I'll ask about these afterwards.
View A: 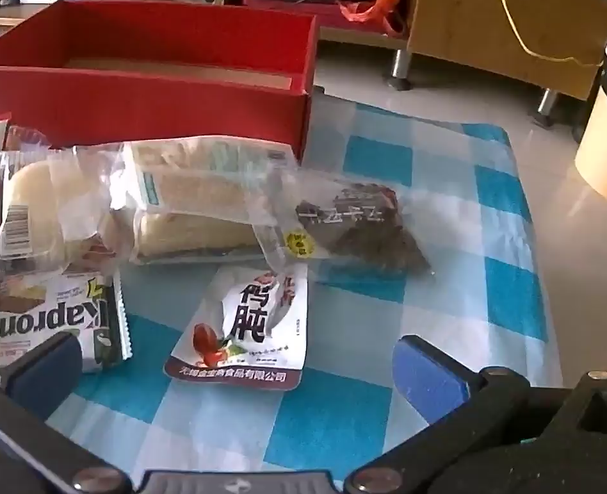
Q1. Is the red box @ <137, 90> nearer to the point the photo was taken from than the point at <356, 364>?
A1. Nope.

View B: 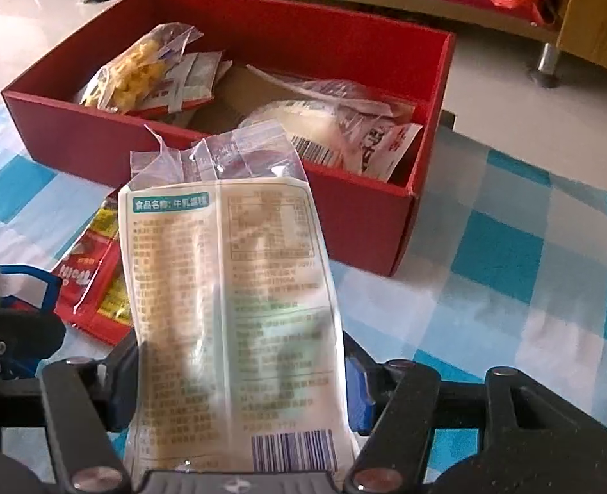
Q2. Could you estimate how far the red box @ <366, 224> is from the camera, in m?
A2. 0.240 m.

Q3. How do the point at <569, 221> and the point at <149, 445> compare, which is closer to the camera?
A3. The point at <149, 445>.

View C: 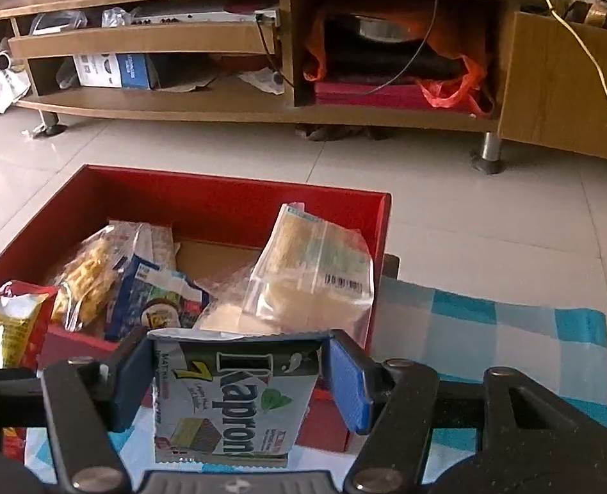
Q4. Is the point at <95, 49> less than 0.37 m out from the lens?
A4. Nope.

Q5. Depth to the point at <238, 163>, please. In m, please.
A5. 0.986 m.

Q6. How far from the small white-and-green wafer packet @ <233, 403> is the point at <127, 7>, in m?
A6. 0.944 m.

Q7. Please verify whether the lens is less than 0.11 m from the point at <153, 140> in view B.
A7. Nope.

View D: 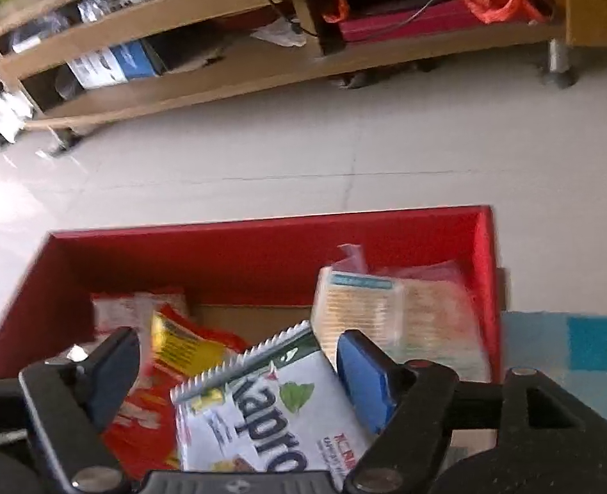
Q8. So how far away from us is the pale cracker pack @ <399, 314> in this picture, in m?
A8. 0.189 m.

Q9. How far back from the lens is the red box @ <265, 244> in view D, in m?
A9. 0.254 m.

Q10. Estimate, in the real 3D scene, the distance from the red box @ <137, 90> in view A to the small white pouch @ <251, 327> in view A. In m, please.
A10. 0.177 m.

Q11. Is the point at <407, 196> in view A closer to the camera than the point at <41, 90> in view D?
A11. Yep.

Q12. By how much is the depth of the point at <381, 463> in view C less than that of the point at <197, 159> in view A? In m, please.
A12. 0.201 m.

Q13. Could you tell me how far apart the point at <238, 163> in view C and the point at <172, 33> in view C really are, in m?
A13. 0.306 m.

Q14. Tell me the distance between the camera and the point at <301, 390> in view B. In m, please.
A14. 0.115 m.

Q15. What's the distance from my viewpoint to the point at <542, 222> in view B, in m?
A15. 0.300 m.

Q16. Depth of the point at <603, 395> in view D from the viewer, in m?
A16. 0.201 m.

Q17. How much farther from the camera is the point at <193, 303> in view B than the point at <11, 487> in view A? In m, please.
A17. 0.079 m.

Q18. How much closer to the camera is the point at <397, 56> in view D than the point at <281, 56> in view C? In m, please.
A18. 0.152 m.

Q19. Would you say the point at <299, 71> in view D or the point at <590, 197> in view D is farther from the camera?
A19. The point at <299, 71> in view D.

